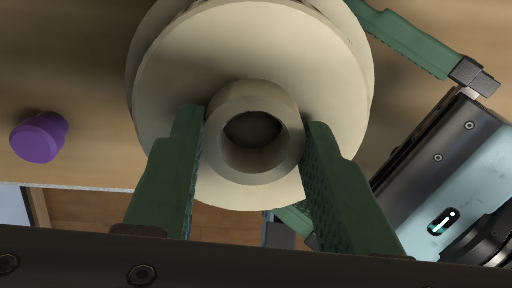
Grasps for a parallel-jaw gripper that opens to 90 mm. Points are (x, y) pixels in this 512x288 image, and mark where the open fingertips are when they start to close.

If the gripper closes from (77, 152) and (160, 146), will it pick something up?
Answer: No

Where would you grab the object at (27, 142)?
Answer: [[16, 104], [80, 150]]

